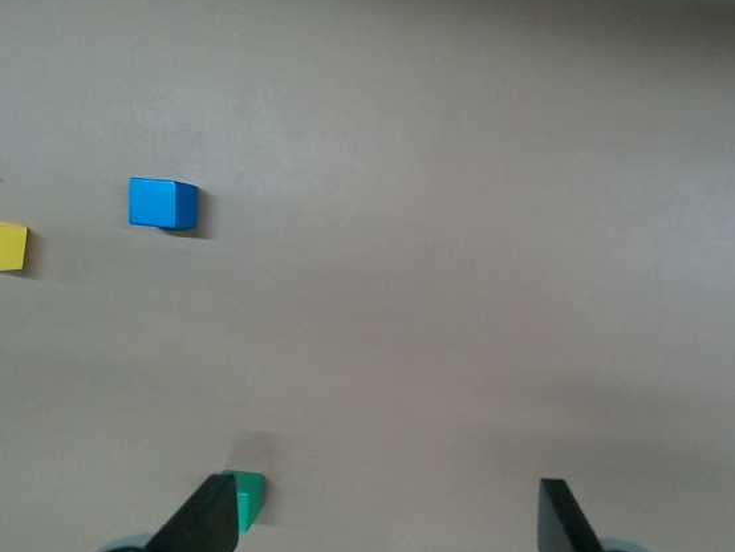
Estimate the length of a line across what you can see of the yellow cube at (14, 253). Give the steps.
Physical size ≈ 5.2 cm
Edges: (14, 224), (14, 271)
Size in pixels = 271 - 224 = 47 px
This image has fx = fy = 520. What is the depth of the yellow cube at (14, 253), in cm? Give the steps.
Depth = focal length * physical size / size in pixels = 520 * 5.2 / 47 = 57.5 cm
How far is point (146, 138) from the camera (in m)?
0.575
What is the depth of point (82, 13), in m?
0.558
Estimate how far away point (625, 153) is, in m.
0.578
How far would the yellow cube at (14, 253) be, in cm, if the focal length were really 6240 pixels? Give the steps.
Depth = focal length * physical size / size in pixels = 6240 * 5.2 / 47 = 690.4 cm
